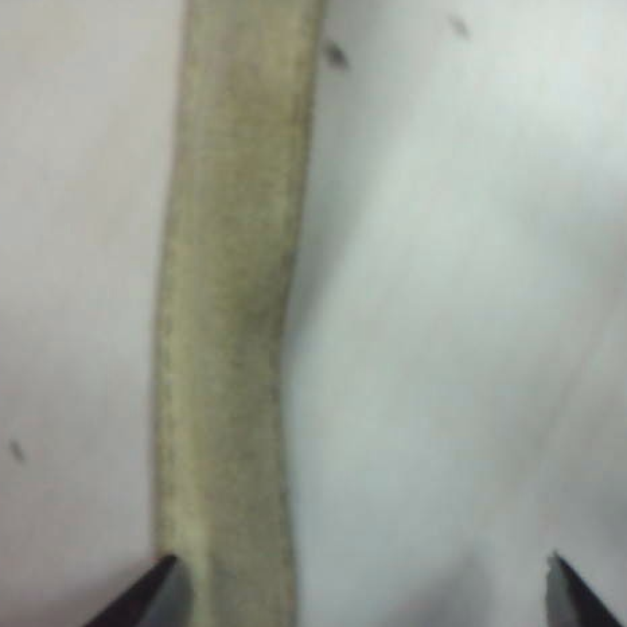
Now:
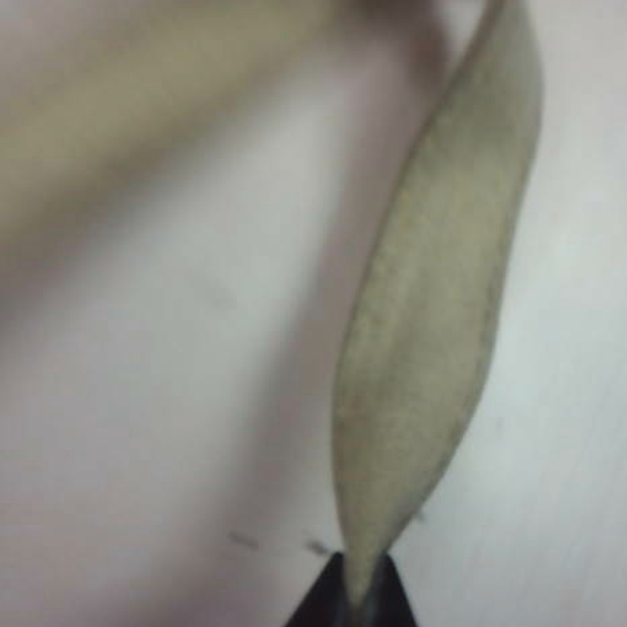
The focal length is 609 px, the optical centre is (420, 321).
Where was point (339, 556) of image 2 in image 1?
on the gripper
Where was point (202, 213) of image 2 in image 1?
out of view
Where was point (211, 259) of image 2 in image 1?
out of view
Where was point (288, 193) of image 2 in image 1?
out of view
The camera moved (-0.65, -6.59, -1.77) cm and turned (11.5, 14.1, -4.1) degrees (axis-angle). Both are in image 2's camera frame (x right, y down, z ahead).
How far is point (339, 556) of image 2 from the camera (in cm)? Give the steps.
Same point in image 1: it moves with the camera, so can't triangulate
Depth by eye ≈ 9.3 cm
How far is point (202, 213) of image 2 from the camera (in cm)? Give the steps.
Same point in image 1: out of view, so can't triangulate
Depth by eye ≈ 11.9 cm
